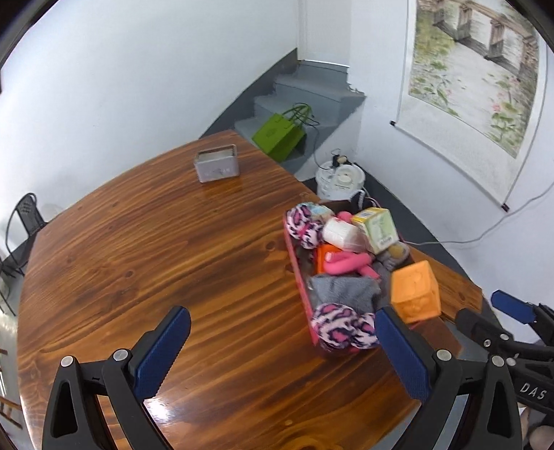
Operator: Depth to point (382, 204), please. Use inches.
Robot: 55.6 in
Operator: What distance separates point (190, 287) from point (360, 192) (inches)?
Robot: 13.4 in
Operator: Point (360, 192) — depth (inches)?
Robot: 14.9 in
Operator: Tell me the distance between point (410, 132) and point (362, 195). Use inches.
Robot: 37.8 in
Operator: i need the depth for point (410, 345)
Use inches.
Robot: 2.6 in
